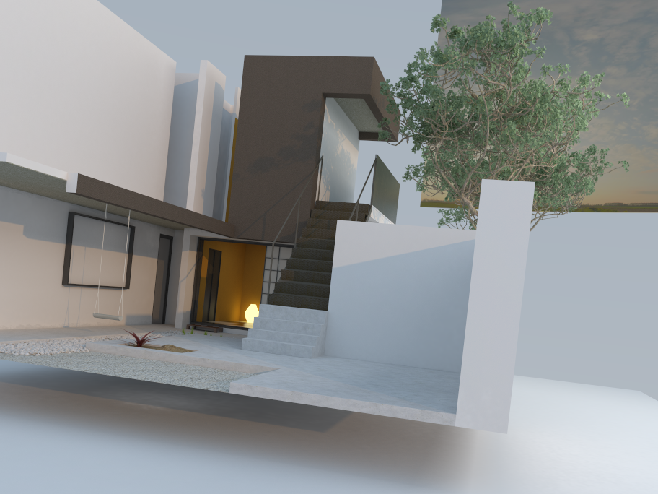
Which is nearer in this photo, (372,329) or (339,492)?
(339,492)

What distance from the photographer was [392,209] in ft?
50.8

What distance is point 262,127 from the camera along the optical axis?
44.0ft

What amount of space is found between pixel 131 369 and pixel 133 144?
6838mm

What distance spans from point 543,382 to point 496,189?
12.3 metres

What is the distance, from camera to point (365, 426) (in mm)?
8614

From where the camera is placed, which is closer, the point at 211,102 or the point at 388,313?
the point at 388,313

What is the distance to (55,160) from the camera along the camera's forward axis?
10.9 meters

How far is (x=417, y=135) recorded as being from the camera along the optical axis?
1217cm

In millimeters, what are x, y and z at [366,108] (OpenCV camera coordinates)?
(828, -3037, 14482)

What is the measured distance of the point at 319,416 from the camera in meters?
9.01

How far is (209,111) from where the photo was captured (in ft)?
47.4

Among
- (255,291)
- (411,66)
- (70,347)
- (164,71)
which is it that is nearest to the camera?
(70,347)

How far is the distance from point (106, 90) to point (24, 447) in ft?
25.9

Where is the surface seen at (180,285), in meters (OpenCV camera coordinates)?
(-3.24, 0.85, 13.90)

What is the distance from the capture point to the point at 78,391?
357 inches

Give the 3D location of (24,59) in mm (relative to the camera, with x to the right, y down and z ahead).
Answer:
(-4651, -2842, 10189)

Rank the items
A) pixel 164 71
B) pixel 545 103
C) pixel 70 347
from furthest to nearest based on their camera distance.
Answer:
pixel 164 71 → pixel 545 103 → pixel 70 347

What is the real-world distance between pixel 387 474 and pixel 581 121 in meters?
6.87

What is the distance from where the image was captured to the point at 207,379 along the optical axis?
7279mm

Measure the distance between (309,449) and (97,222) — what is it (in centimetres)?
706

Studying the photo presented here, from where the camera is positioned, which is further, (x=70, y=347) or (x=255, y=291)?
(x=255, y=291)

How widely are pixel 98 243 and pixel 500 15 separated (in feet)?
60.3
